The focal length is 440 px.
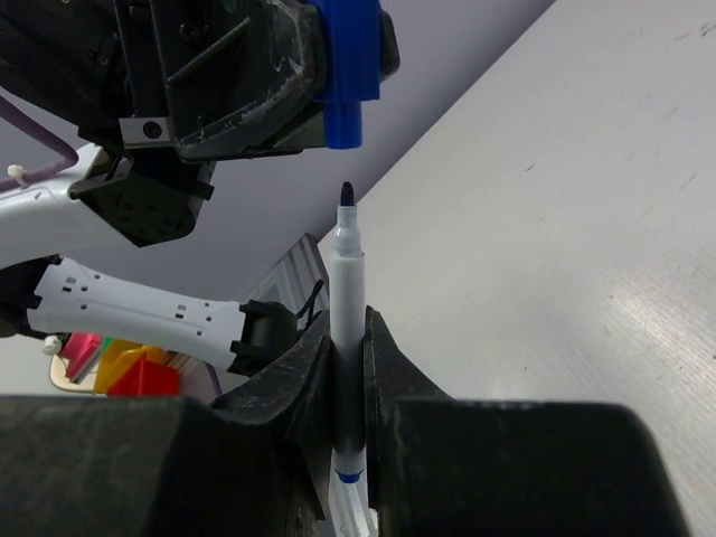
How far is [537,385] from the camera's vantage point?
1.297 ft

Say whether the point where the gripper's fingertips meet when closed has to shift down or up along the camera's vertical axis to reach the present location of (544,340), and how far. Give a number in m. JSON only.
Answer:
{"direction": "down", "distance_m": 0.051}

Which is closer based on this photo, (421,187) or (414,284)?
(414,284)

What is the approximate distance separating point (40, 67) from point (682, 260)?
17.86 inches

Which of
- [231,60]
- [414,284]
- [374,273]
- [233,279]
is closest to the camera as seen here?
[231,60]

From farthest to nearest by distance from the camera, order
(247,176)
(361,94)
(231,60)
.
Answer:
(247,176) > (231,60) > (361,94)

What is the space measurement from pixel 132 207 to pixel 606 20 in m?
0.591

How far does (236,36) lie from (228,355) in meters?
0.394

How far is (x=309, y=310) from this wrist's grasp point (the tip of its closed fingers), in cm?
52.7

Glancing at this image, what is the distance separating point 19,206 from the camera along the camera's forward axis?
29.6 centimetres

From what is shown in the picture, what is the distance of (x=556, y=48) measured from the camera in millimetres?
585

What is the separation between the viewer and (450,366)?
1.534 ft

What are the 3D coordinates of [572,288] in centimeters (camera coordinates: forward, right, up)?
(41.6, 19.5, -2.1)

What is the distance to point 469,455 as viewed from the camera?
1.22 inches

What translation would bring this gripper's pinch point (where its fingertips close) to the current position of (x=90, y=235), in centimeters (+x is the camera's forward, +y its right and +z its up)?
(15.3, -18.6, 4.0)

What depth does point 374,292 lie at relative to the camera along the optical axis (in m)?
0.607

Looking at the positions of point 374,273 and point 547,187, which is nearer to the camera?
point 547,187

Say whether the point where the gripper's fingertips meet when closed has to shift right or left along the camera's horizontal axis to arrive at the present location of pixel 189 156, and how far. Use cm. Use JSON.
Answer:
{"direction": "left", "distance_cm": 5.8}

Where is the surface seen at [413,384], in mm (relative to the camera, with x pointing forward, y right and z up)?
(84, 9, -22)

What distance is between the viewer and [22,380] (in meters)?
2.106

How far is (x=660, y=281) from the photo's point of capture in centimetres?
36.5

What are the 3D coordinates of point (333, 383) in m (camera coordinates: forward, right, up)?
(0.097, -0.007, -0.026)

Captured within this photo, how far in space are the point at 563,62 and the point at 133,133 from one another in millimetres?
573

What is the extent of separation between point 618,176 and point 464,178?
19.6 centimetres

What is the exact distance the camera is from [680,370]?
327mm

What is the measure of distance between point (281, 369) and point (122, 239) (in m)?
0.259

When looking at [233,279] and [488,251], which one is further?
[233,279]
